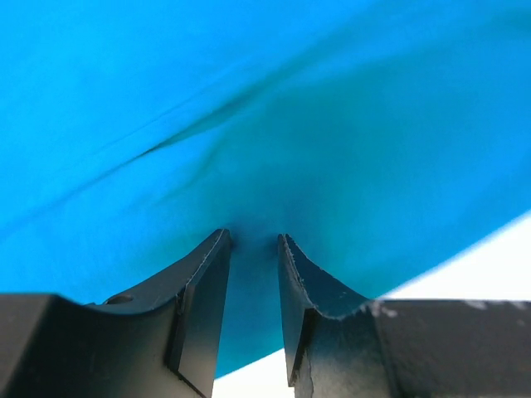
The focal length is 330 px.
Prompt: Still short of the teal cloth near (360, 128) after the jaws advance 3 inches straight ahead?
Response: nope

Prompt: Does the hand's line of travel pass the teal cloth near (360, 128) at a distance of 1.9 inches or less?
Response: nope

